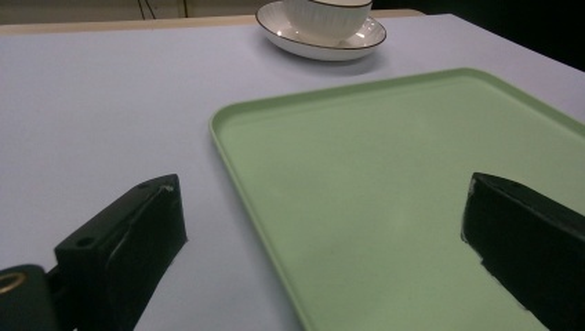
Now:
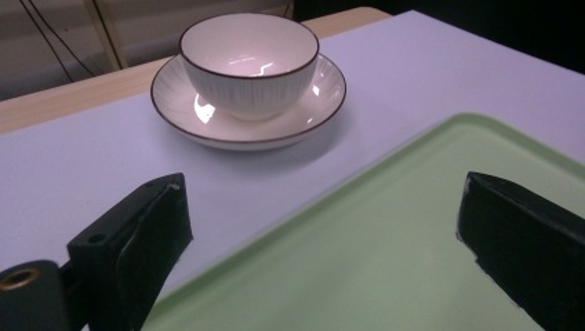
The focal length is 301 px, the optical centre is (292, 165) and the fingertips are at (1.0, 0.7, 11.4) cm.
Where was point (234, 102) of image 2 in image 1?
[313, 22]
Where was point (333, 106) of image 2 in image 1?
[377, 39]
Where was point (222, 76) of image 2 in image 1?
[310, 1]
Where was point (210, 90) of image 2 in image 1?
[300, 10]
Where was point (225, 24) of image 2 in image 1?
out of view
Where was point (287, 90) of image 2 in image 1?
[348, 20]
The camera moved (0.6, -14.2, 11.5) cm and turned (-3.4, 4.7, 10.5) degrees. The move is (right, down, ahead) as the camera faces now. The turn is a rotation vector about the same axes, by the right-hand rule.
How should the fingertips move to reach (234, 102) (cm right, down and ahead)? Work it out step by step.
Same point in image 1: (313, 22)
Lens distortion: small
Without the rotation = (313, 22) rotated by (3.4, -4.7, -10.5) degrees = (260, 0)
Shift in y = 0 − 102 = -102 px
Pixels from centre = 0 − 165 = -165 px
Depth = (focal length × move down − pixels from centre × move ahead) / shift = (301 × (-14.2) − (-165) × 11.5) / (-102) = (-4274.2 − (-1897.5)) / (-102) = -2376.7 / (-102) = 23.3 cm
Right of the camera = (x − centre x) × depth / focal length = (234 − 292) × 23.3 / 301 = -4.5 cm
Down from the camera = (y − centre y) × depth / focal length = (102 − 165) × 23.3 / 301 = -4.9 cm
From the fingertips = (right, down, depth) − fingertips = (-4.5, -4.9, 23.3) − (1.0, 0.7, 11.4) = (-5.5, -5.6, 11.9) cm
Would the fingertips close on that exact spot? no
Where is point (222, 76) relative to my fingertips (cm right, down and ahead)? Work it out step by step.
Same point in image 1: (310, 1)
Lens distortion: small
Without the rotation = (310, 1) rotated by (3.4, -4.7, -10.5) degrees = (253, -22)
Shift in y = -22 − 76 = -98 px
Pixels from centre = -22 − 165 = -187 px
Depth = (focal length × move down − pixels from centre × move ahead) / shift = (301 × (-14.2) − (-187) × 11.5) / (-98) = (-4274.2 − (-2150.5)) / (-98) = -2123.7 / (-98) = 21.7 cm
Right of the camera = (x − centre x) × depth / focal length = (222 − 292) × 21.7 / 301 = -5.0 cm
Down from the camera = (y − centre y) × depth / focal length = (76 − 165) × 21.7 / 301 = -6.4 cm
From the fingertips = (right, down, depth) − fingertips = (-5.0, -6.4, 21.7) − (1.0, 0.7, 11.4) = (-6.0, -7.1, 10.3) cm
Would the fingertips close on that exact spot? no
